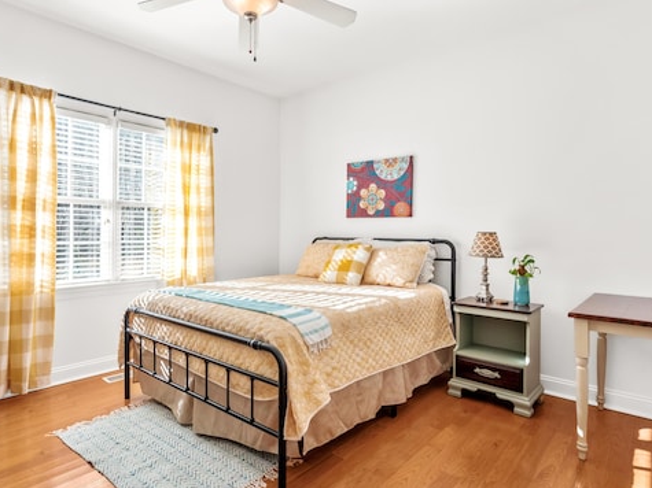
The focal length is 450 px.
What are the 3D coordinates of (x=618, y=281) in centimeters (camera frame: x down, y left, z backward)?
(24, -188, -309)

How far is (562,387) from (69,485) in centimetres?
309

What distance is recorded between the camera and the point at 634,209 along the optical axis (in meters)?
3.02

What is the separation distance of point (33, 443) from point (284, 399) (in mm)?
1485

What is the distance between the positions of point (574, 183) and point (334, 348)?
82.3 inches

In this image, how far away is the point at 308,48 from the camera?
3680 millimetres

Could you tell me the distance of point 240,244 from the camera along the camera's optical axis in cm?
453

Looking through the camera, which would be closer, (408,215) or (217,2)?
(217,2)

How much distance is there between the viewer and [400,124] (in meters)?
4.03

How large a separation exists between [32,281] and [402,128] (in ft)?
10.4

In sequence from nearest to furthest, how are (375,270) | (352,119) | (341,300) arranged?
1. (341,300)
2. (375,270)
3. (352,119)

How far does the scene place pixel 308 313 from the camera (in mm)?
2349

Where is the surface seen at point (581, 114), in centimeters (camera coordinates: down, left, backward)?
(-88, -171, -318)

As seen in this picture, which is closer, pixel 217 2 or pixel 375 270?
pixel 217 2

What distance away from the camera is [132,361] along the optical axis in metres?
2.98

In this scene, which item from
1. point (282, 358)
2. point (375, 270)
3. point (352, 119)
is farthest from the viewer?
point (352, 119)

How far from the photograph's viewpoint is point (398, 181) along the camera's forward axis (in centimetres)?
402

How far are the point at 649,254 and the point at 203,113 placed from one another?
3606 mm

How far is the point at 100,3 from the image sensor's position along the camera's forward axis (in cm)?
288

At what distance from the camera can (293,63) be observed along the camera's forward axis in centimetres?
398

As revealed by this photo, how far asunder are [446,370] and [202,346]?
1998mm

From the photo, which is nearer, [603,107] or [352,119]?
[603,107]

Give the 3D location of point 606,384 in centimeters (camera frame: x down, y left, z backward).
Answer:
(92, -182, -312)
